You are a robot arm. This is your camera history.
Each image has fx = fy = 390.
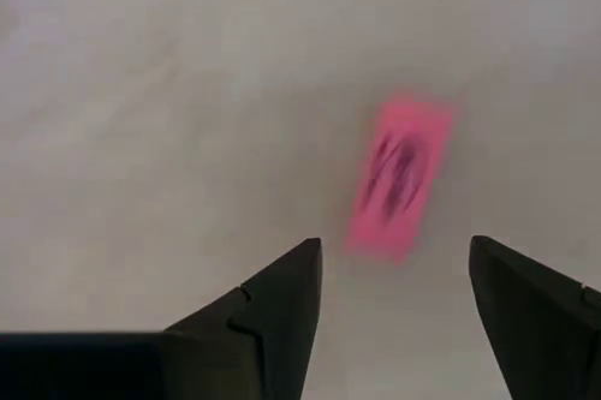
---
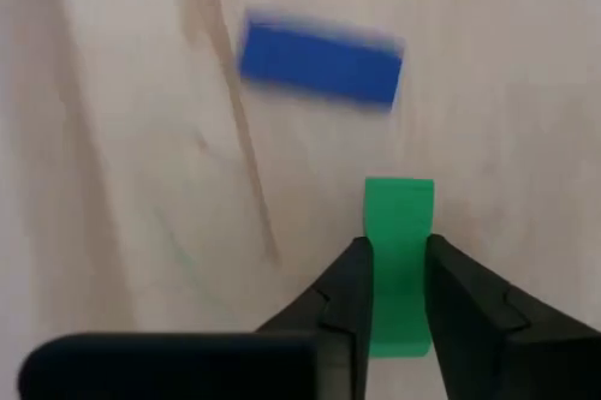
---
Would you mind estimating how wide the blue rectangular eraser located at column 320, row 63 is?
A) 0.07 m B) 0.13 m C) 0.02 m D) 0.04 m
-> C
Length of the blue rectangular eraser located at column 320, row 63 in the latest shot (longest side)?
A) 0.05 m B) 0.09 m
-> A
